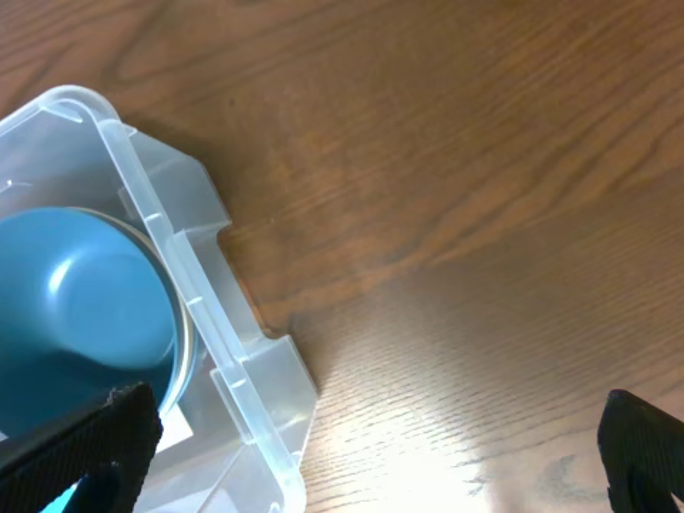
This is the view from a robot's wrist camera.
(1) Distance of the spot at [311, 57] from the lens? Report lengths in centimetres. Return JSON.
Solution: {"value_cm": 36.7}
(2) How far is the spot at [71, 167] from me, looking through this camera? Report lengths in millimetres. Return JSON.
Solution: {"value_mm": 335}
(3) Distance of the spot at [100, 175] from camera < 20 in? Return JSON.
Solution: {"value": true}
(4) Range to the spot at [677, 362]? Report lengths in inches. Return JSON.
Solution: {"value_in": 13.1}
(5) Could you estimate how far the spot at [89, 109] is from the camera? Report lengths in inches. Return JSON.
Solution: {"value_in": 10.1}
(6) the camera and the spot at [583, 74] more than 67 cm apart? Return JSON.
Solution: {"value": false}
